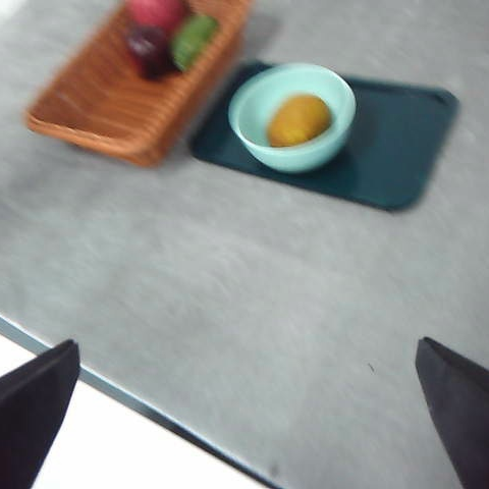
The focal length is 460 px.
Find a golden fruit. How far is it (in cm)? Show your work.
Position in the image: (194, 42)
Edge pixels: (178, 30), (203, 48)
Apparent size = √((203 - 178)² + (48 - 30)²) = 31 px
Real size ≈ 4.0 cm
Depth = focal length × real size / apparent size = 460 × 4.0 / 31 = 59.4 cm
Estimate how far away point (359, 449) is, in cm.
33.6
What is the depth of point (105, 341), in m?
0.432
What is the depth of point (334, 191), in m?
0.461
